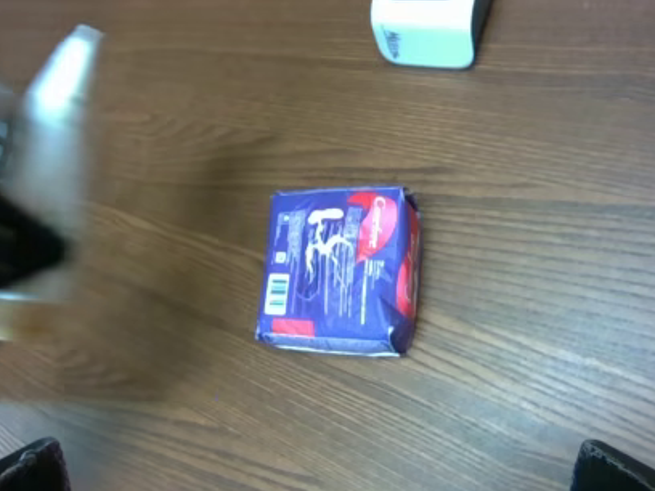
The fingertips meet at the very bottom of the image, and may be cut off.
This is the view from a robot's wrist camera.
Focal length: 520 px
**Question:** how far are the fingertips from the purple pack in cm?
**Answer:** 31.7 centimetres

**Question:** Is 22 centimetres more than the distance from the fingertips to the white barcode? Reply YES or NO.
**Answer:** NO

